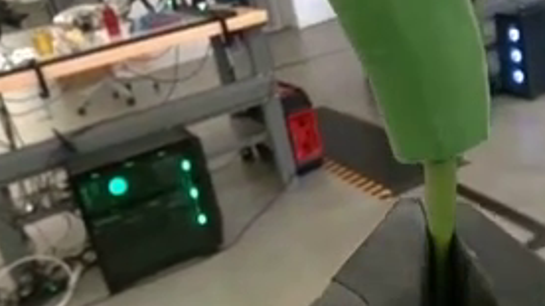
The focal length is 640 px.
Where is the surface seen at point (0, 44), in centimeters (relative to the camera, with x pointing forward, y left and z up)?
(301.1, 117.6, 48.4)

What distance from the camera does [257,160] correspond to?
11.673 ft

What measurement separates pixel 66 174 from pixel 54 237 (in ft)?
1.587

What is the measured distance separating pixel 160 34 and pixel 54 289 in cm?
110.4

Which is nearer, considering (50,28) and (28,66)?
(28,66)

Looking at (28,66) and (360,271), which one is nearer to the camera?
(360,271)

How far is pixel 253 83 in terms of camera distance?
2941 mm

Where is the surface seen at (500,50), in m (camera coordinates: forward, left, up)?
(3.505, -1.311, 0.590)

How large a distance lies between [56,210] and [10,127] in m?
0.367

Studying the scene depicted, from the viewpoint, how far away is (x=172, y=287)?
2.523 meters

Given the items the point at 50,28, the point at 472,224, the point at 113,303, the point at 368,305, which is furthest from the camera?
the point at 50,28

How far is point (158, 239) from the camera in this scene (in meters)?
2.671

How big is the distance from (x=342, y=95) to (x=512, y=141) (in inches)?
60.02

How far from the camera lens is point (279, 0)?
5.616 metres

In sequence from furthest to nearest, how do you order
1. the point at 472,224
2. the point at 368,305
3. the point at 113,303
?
the point at 113,303
the point at 472,224
the point at 368,305

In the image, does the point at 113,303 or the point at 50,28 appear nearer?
the point at 113,303

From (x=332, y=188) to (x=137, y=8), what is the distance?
123.7 cm

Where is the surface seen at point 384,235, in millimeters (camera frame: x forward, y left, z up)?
(90, -16, -12)

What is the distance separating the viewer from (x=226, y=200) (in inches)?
125.13

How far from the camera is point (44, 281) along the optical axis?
2.754 metres

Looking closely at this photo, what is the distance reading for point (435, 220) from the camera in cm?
9.2

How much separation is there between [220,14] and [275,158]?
2.460ft

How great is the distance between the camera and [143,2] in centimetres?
307.1
